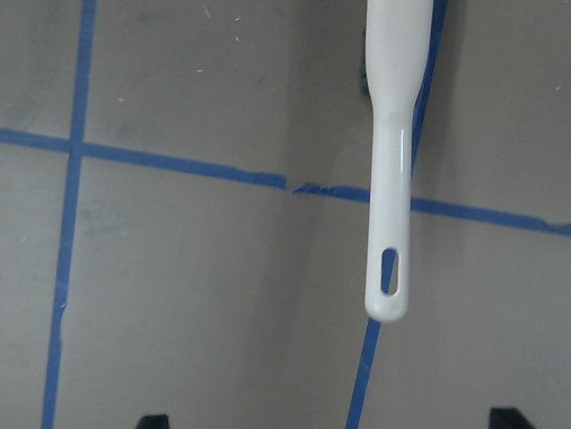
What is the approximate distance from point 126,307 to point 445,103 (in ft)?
0.907

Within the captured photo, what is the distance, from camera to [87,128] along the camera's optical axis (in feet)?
1.235

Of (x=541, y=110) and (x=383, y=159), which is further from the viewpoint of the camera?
(x=541, y=110)

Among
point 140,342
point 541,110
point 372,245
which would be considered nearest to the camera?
point 372,245

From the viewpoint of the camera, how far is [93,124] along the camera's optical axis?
14.80 inches

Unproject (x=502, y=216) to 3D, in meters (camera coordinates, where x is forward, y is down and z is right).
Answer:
(0.380, 0.001, 0.157)

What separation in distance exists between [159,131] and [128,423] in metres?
0.231

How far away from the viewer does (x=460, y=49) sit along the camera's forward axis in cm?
36.3

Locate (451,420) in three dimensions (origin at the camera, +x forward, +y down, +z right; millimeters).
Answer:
(404, 161, 130)

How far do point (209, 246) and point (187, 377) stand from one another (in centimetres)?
10.6

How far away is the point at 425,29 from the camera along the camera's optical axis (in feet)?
1.020

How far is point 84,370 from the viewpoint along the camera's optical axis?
404 mm

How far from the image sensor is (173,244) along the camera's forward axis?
38.8 centimetres

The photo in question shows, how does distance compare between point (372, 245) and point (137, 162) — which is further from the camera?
point (137, 162)

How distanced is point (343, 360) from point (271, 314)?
6.7 cm

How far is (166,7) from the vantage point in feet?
1.192

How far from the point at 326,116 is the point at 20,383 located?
0.313m

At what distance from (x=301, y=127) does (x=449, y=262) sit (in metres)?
0.147

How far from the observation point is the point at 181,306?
39.5 cm

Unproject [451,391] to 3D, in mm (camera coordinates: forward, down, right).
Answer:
(400, 137, 129)

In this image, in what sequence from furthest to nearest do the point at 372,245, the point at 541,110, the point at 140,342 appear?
1. the point at 140,342
2. the point at 541,110
3. the point at 372,245

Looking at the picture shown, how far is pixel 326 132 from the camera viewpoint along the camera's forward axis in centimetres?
37.3

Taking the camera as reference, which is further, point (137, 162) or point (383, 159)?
point (137, 162)
